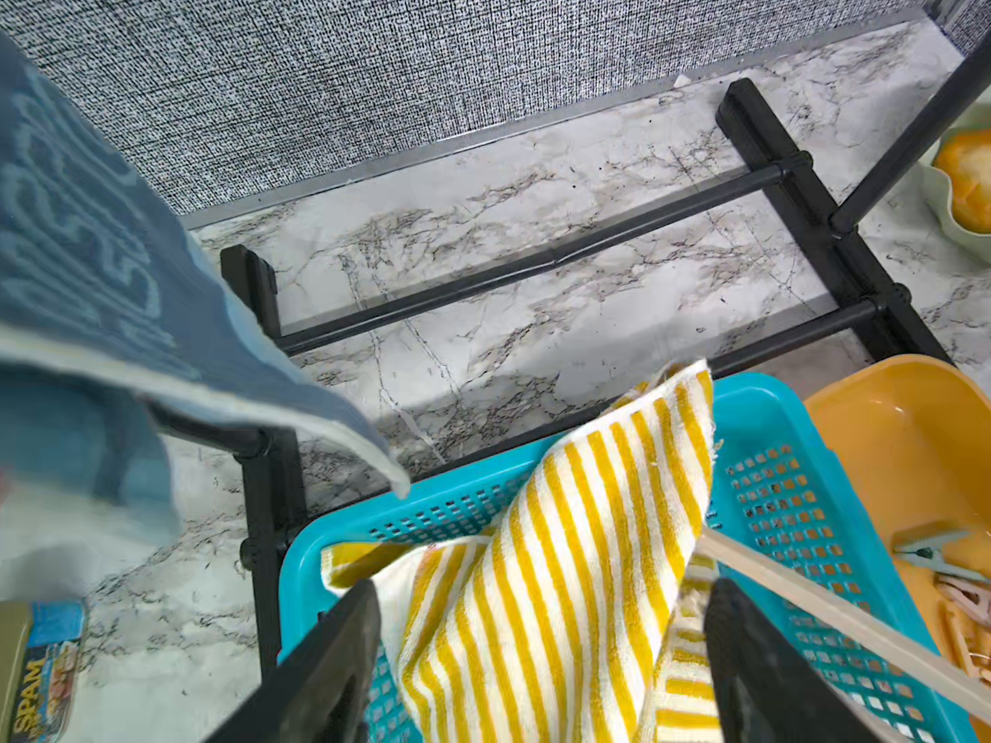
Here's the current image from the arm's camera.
(1) the depth at the orange tray at (942, 467)?
[1] 38 centimeters
[2] 61 centimeters
[3] 23 centimeters
[4] 14 centimeters
Solution: [1]
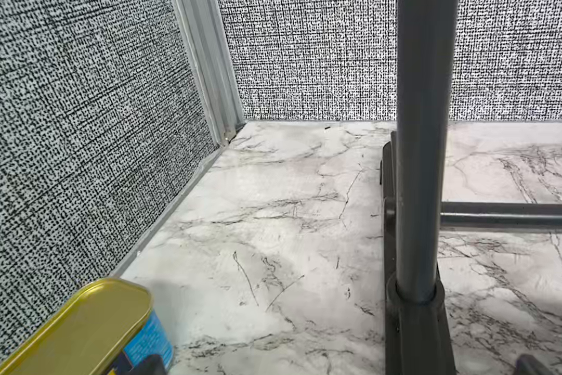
(2) the depth at the Spam can at (104, 330)?
[1] 18 centimeters
[2] 11 centimeters
Solution: [1]
